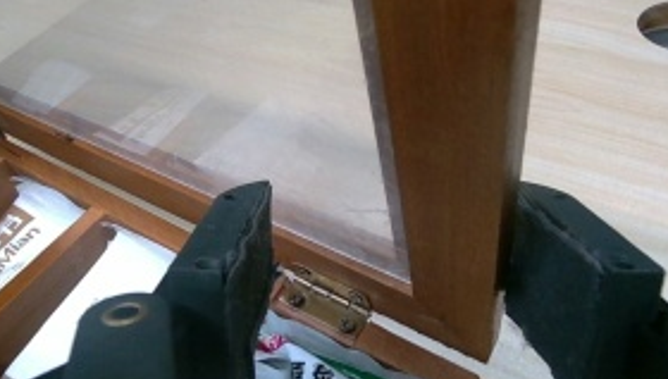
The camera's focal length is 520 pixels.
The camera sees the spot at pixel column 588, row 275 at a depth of 6.9 cm.
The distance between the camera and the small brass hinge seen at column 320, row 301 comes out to 13.6 cm.
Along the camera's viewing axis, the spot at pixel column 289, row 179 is 10.4 cm out.
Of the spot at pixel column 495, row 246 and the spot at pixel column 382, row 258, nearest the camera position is the spot at pixel column 495, row 246.
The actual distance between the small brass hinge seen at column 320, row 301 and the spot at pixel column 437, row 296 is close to 4.7 cm.
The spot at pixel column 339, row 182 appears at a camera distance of 9.3 cm.
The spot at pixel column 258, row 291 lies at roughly 8.4 cm from the camera.
